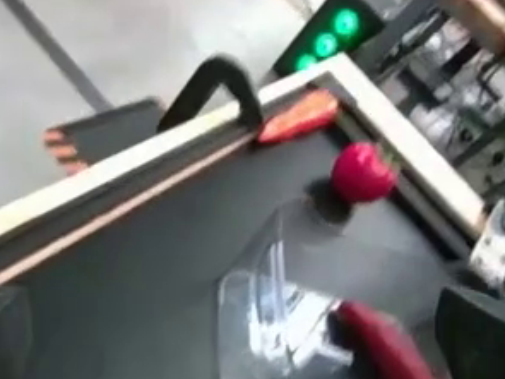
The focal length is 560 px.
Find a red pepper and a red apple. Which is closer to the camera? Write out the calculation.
Red pepper: pixel (401, 366), depth ≈ 50.0 cm
Red apple: pixel (363, 174), depth ≈ 60.7 cm
Comparison: 50.0 < 60.7
Closer: red pepper
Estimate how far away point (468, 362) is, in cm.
9.6
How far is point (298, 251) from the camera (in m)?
0.562
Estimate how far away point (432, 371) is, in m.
0.554
